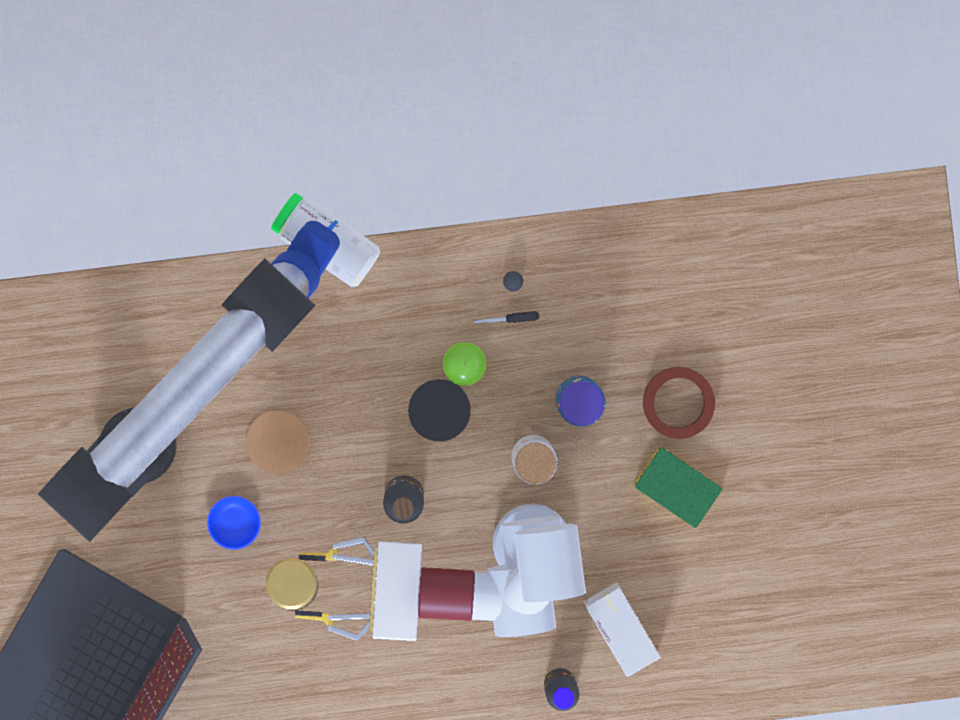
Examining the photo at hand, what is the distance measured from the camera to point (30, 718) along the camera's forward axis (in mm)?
5280

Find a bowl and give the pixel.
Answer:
(233,522)

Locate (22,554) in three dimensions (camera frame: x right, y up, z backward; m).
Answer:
(-0.688, -0.293, -5.280)

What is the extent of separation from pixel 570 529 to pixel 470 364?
382mm

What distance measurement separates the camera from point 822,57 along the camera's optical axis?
618.9 centimetres

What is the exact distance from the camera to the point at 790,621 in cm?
530.2

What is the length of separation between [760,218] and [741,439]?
1.095 feet

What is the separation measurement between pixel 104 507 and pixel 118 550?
65.6 centimetres

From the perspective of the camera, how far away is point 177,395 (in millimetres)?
4686

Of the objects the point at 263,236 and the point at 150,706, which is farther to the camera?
the point at 263,236

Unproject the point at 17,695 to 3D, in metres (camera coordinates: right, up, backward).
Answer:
(-0.695, -0.504, -5.279)

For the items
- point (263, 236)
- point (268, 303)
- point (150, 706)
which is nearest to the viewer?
point (268, 303)

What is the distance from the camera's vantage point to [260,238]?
619.1 centimetres

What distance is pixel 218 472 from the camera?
17.318ft

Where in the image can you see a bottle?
[403,499]

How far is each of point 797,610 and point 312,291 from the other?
3.201ft

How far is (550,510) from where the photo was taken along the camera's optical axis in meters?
5.257

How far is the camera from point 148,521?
5281 mm

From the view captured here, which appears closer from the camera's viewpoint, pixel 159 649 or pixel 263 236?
pixel 159 649
